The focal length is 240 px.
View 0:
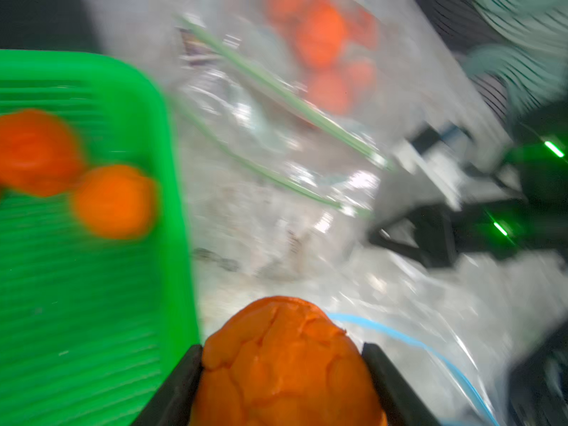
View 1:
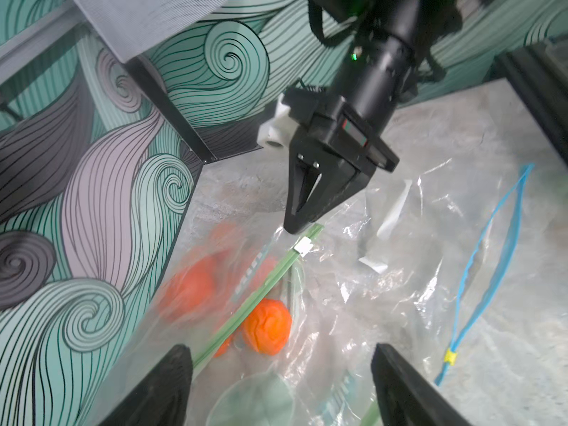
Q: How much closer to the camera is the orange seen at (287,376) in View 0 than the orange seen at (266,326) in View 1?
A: 271 mm.
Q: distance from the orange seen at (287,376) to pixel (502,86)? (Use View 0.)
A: Approximately 735 mm.
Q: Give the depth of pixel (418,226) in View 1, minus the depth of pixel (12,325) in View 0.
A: 151 mm.
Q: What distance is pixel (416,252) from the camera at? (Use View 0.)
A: Approximately 281 mm.
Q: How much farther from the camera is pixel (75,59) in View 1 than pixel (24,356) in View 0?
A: 246 mm.
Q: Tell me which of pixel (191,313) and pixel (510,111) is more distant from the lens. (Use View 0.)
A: Pixel (510,111).
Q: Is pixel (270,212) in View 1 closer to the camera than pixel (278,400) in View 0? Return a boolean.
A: False
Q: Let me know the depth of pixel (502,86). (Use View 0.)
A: Approximately 533 mm.
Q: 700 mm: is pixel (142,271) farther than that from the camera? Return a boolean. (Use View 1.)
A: False
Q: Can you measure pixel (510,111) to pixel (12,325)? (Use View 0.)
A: Approximately 868 mm.
